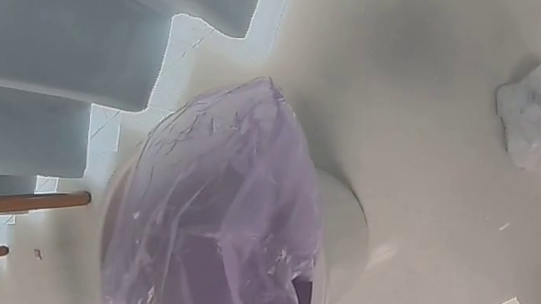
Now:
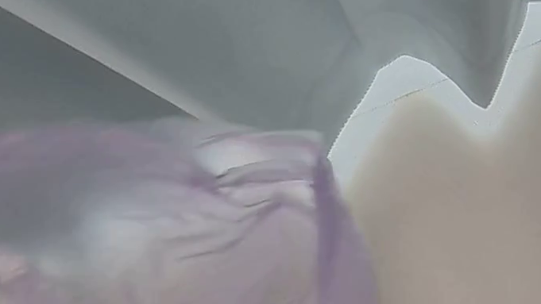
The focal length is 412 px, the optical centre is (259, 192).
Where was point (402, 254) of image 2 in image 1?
[334, 76]
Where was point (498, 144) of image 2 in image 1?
out of view
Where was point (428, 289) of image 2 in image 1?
[361, 97]
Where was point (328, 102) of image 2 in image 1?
out of view
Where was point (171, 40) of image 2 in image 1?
out of view
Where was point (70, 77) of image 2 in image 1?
out of view
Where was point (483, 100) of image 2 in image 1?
out of view
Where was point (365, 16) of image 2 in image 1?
out of view
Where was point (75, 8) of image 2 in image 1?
out of view
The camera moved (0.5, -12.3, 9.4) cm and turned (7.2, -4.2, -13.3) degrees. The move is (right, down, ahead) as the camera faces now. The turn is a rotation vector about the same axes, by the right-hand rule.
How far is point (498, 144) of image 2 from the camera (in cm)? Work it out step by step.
Same point in image 1: out of view, so can't triangulate
Depth: about 40.7 cm
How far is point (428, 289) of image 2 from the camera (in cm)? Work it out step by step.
Same point in image 1: (361, 97)
Lens distortion: too large to triangulate
Depth: about 41.3 cm
